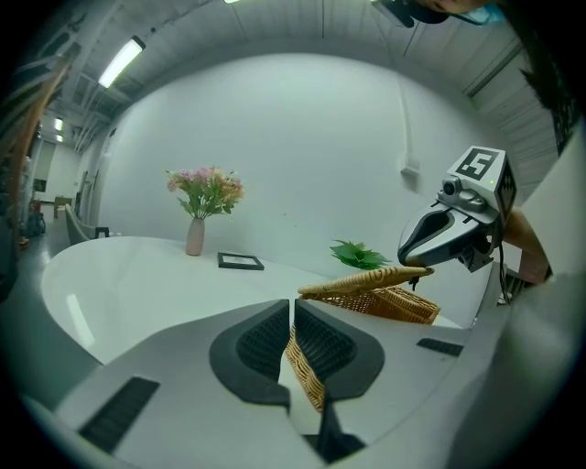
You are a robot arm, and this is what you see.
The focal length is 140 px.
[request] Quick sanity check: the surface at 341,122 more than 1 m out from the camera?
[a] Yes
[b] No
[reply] b
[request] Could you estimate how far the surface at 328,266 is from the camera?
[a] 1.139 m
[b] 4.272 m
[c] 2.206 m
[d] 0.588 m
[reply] d
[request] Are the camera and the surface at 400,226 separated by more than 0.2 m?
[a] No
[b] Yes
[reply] b
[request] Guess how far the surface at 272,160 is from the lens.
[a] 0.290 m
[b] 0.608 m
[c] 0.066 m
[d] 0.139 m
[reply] b
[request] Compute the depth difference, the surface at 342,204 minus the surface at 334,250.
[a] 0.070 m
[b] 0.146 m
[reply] b
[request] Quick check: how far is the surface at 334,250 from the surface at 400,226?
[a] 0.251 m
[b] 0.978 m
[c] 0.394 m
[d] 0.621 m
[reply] c
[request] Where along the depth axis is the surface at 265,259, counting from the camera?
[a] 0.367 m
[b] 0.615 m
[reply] b
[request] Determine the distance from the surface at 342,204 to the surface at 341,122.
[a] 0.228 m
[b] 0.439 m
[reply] b
